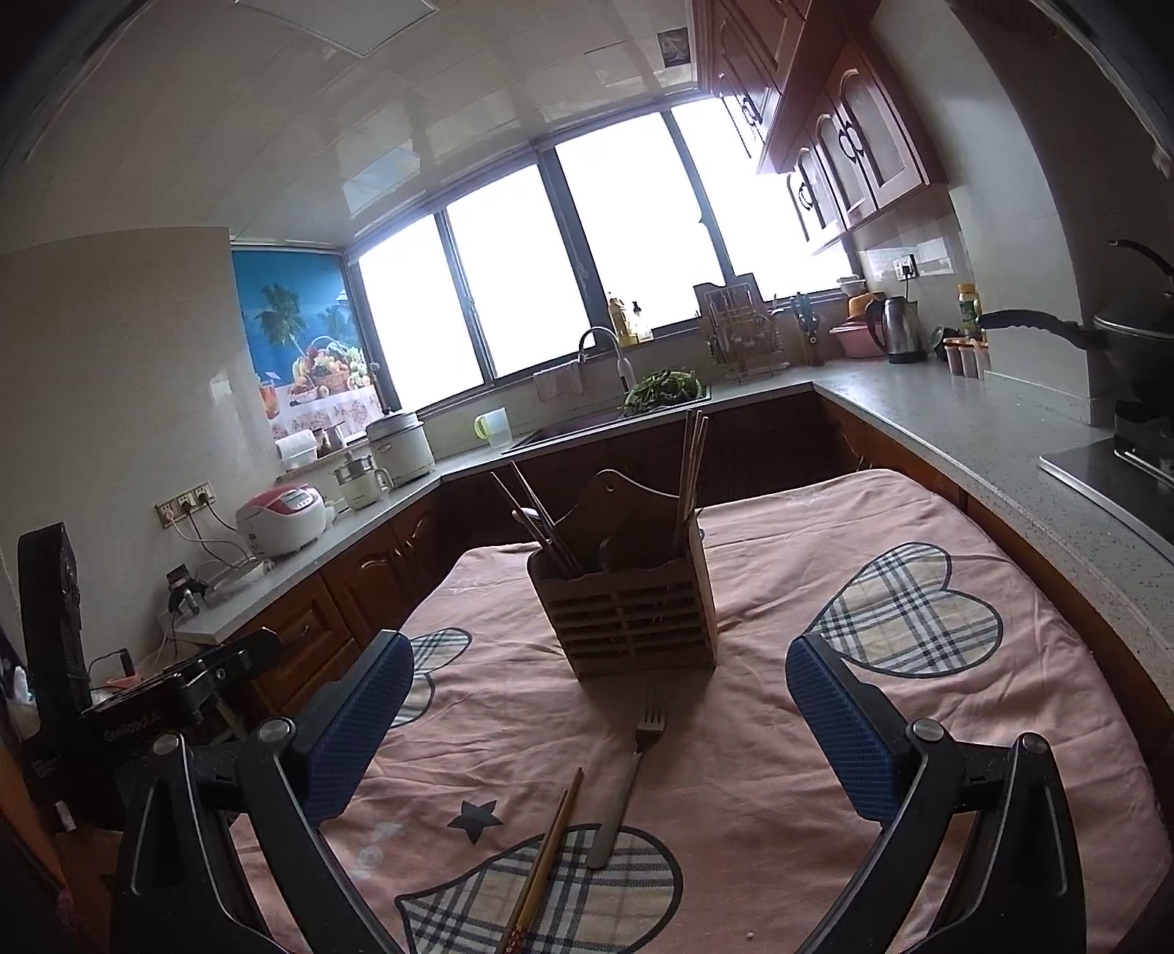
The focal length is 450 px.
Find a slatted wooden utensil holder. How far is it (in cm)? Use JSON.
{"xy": [646, 614], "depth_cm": 38.3}
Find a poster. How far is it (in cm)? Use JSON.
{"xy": [303, 339], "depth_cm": 186.4}
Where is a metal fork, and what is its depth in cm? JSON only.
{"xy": [650, 730], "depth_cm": 33.5}
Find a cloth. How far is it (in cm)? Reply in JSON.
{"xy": [739, 836], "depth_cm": 21.5}
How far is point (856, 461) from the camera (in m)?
1.003
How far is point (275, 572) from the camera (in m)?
1.076
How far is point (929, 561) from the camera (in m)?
0.380
